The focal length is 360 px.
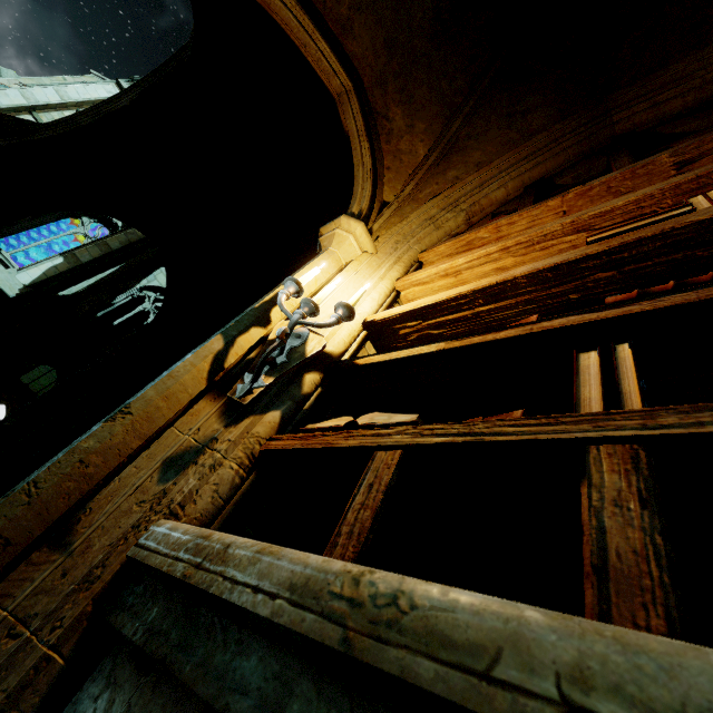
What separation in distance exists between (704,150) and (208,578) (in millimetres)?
3108

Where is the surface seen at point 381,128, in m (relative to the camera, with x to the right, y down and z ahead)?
(0.27, -2.49, 3.89)

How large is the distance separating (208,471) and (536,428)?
123 centimetres

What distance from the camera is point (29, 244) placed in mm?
17344

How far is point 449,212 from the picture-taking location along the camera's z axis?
343cm

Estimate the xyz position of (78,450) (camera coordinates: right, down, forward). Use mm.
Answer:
(-1067, 361, 1368)

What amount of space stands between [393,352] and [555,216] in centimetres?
175

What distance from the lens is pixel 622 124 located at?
324 centimetres

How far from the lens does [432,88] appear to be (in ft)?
13.0

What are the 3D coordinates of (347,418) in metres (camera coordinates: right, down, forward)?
(-0.04, 0.25, 1.42)

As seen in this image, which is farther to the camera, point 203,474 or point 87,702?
point 203,474

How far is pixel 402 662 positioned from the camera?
526 mm

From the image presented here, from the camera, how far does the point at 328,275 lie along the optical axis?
2656mm

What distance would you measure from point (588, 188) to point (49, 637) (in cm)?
334

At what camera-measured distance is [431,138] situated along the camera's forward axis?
3.96 meters

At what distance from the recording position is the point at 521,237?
2.16 m

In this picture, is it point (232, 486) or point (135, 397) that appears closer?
point (232, 486)

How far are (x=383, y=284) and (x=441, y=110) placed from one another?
268 centimetres

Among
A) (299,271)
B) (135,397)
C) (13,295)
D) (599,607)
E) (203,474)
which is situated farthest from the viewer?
(13,295)

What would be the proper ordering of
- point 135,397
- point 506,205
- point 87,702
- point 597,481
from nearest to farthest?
point 597,481 → point 87,702 → point 135,397 → point 506,205

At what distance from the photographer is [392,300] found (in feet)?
8.74

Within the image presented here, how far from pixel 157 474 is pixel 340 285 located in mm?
1620
